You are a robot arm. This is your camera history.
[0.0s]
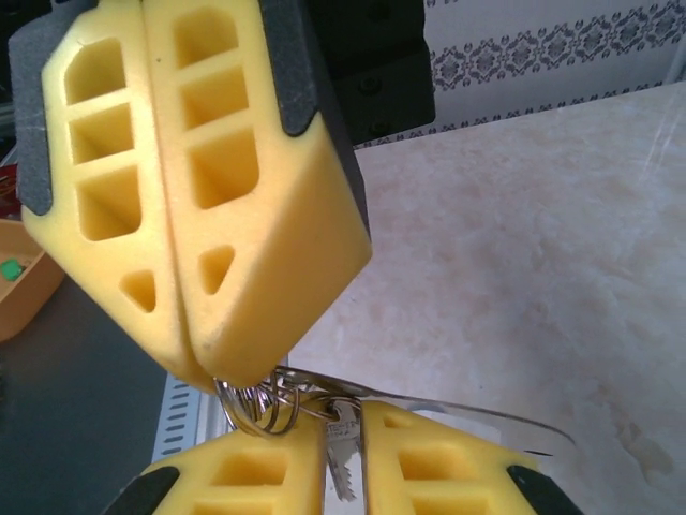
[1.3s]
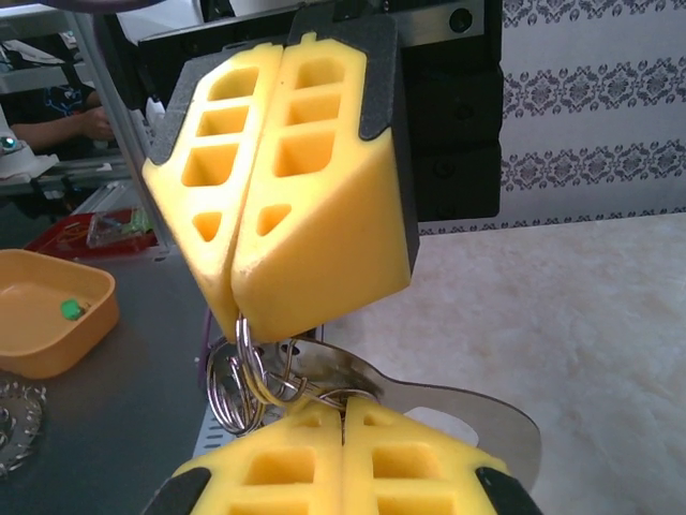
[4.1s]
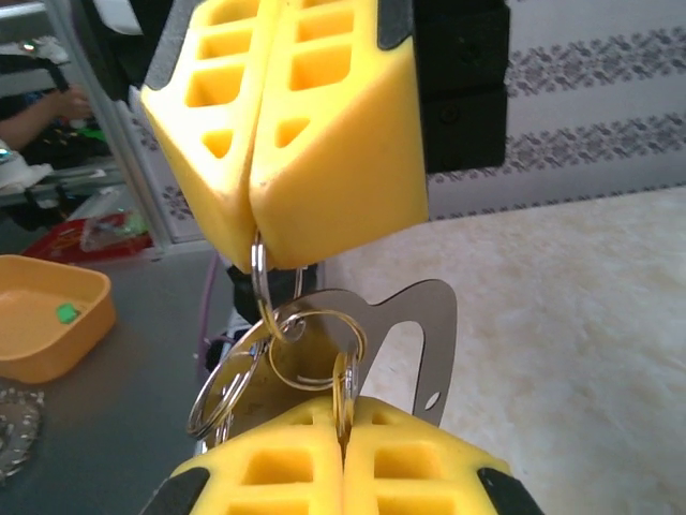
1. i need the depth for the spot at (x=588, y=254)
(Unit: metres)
It's roughly 0.585 meters from the lens.
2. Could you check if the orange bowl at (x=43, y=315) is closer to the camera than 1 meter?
Yes
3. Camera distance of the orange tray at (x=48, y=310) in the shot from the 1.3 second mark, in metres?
Roughly 0.628 meters from the viewpoint.
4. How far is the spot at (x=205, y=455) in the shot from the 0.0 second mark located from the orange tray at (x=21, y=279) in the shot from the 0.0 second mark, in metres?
Approximately 0.549 meters.
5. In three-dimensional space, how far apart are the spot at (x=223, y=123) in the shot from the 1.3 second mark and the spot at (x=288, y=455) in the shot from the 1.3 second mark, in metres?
Somewhere around 0.067 meters.
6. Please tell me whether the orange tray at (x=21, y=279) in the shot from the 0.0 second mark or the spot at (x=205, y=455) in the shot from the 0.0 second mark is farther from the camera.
The orange tray at (x=21, y=279) in the shot from the 0.0 second mark is further away.
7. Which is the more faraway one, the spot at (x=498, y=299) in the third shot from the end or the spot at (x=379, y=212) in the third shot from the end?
The more distant is the spot at (x=379, y=212) in the third shot from the end.
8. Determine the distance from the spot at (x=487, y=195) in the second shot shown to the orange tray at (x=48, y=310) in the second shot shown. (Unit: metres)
Just about 0.702 meters.
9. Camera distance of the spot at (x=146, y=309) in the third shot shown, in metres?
That's 0.620 meters.
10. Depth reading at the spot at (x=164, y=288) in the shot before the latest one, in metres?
Close to 0.672 meters.
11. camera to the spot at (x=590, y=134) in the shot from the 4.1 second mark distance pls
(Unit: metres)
Looks like 0.713 meters.
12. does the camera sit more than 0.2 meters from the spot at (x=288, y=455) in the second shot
No
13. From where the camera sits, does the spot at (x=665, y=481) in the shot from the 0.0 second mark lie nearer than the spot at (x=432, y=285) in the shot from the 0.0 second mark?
Yes
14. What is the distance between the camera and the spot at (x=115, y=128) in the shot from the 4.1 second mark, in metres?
I'd say 0.653 meters.
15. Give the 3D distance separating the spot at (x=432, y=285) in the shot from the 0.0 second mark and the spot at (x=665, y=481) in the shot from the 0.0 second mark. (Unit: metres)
I'd say 0.251 meters.
